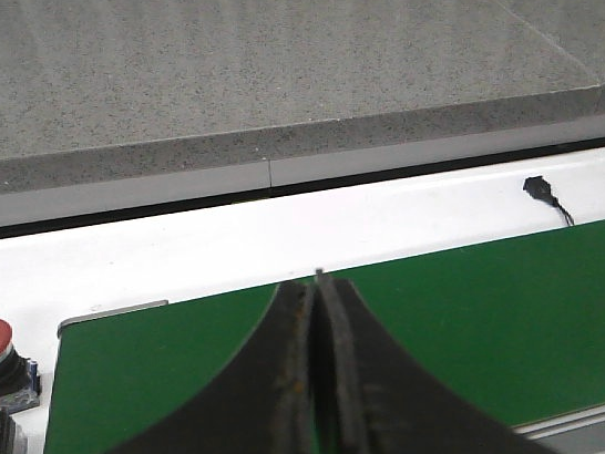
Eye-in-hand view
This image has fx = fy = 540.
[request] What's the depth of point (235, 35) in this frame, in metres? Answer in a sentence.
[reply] Point (235, 35) has a depth from the camera of 0.72 metres.
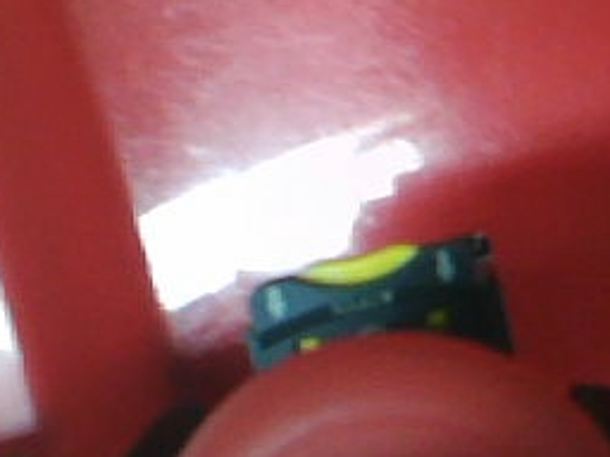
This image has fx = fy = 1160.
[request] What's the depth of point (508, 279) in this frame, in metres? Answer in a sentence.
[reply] Point (508, 279) has a depth from the camera of 0.18 metres.
